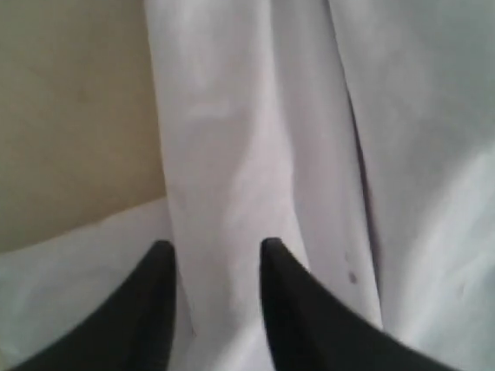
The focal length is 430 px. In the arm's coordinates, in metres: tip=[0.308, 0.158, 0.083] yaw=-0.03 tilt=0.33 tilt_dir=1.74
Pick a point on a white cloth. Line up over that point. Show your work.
White cloth: at (257, 68)
Spot straight below the gripper: (230, 221)
Offset right in the image ≈ 0.011 m
Offset up in the image ≈ 0.071 m
Image right, in the arm's axes = (cos(yaw), sin(yaw)) = (cos(-0.03), sin(-0.03)) = (1.000, -0.030)
Image up, in the arm's axes = (-sin(yaw), cos(yaw)) = (0.030, 1.000)
Move = offset right × image right + offset up × image up = 0.011 × (1.000, -0.030) + 0.071 × (0.030, 1.000) = (0.013, 0.071) m
Goal = tip + move = (0.308, 0.158) + (0.013, 0.071) = (0.321, 0.229) m
Distance to move = √(0.013² + 0.071²) = 0.072 m
Lined up before moving (within 0.02 m)? 0.072 ≥ 0.02, so no
